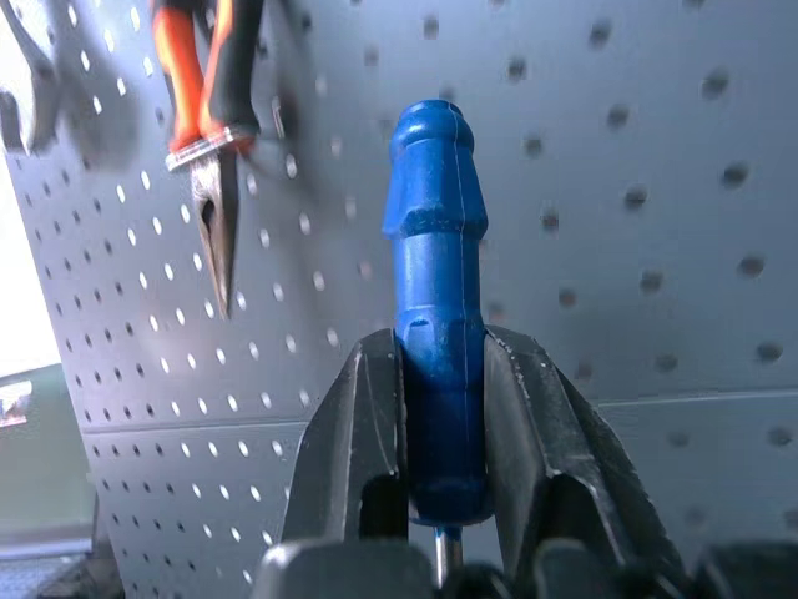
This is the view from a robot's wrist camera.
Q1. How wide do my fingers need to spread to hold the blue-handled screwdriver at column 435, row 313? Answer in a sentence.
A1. The estimated width of the blue-handled screwdriver at column 435, row 313 is 1.6 cm.

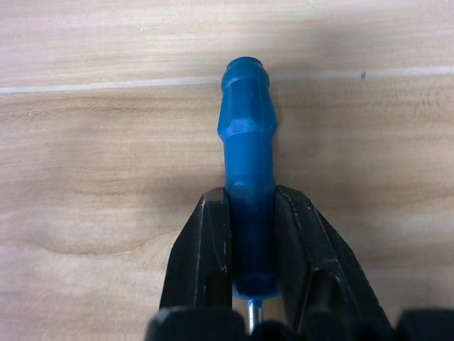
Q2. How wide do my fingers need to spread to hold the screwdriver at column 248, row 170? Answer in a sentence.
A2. The estimated width of the screwdriver at column 248, row 170 is 1.7 cm.

